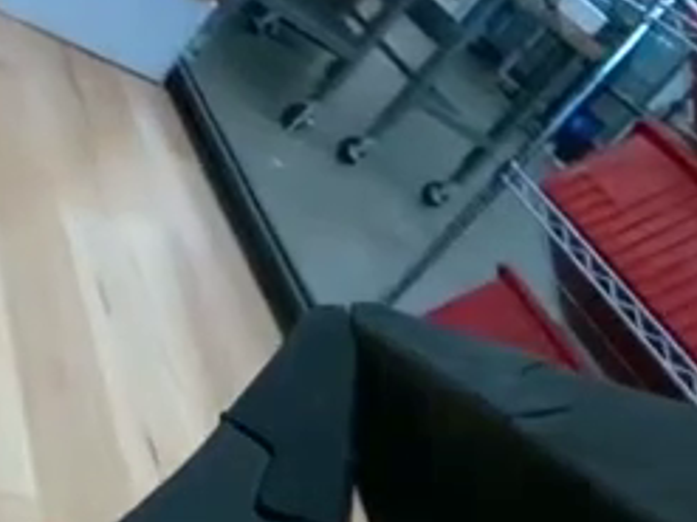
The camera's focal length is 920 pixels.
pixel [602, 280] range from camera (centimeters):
135.7
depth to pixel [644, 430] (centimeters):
6.7
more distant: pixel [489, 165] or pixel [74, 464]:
pixel [489, 165]
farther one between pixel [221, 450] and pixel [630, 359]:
pixel [630, 359]
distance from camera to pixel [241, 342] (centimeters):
49.6
